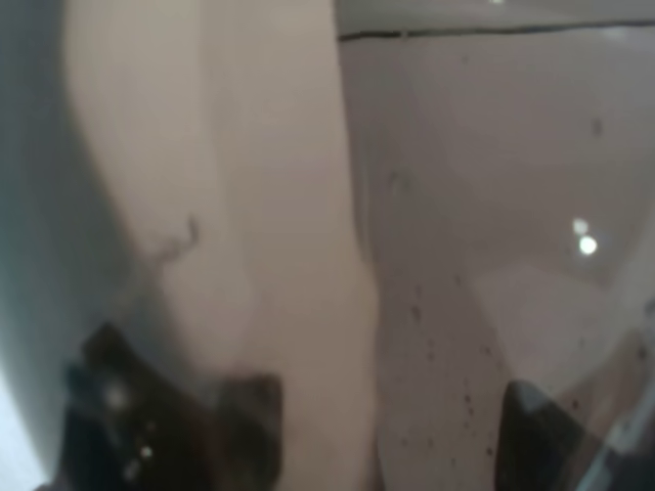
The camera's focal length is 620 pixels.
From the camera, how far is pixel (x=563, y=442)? 96 millimeters.
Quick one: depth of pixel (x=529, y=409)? 107 millimeters.
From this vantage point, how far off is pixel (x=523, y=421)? 104 millimeters.
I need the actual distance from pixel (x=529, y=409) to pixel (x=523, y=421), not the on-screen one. 4 millimeters.
